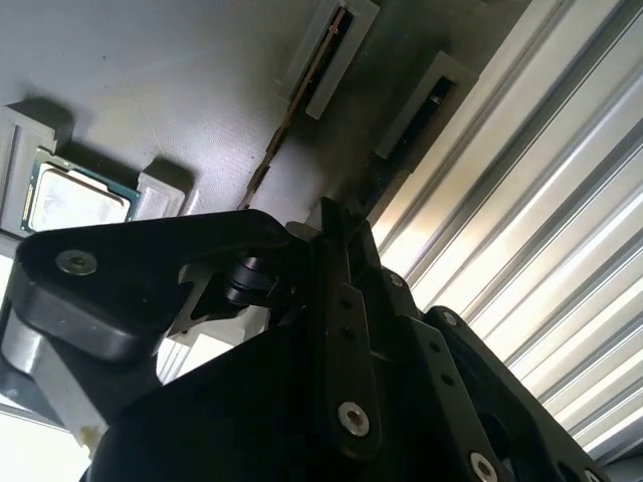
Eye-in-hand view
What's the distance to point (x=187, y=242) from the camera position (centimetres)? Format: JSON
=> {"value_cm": 9.1}
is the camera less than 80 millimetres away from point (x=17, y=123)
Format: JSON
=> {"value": false}
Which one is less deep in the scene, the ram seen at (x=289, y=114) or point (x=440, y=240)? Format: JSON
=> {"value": "ram seen at (x=289, y=114)"}
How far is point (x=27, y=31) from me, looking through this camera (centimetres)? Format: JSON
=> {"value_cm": 13.0}
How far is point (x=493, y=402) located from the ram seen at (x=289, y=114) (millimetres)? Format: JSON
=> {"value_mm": 108}
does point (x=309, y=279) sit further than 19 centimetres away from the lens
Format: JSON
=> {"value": false}
